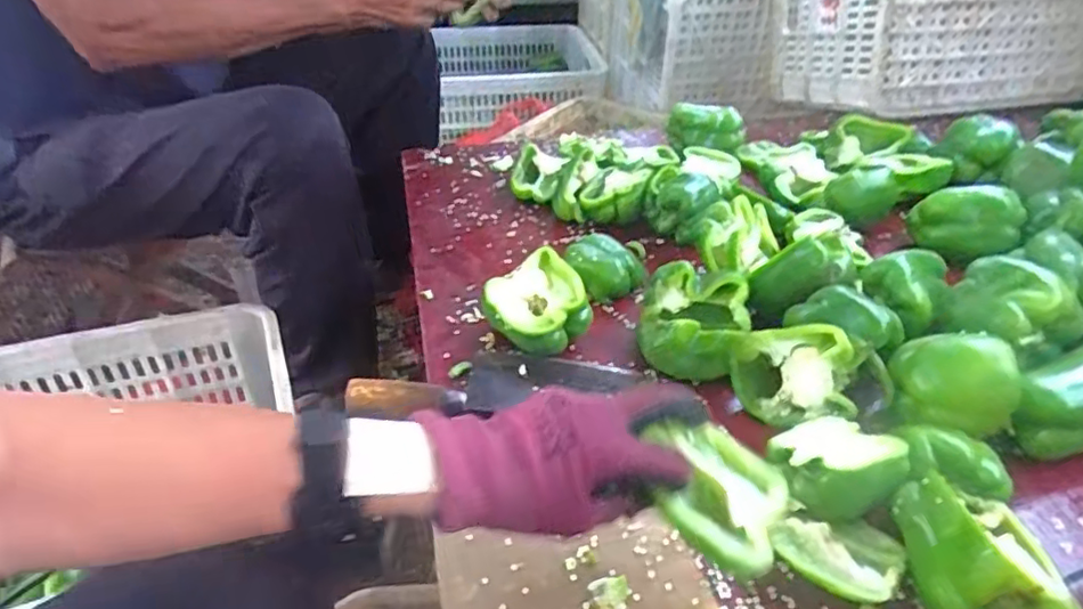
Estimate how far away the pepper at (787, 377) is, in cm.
58.1
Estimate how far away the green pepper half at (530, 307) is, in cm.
65.7
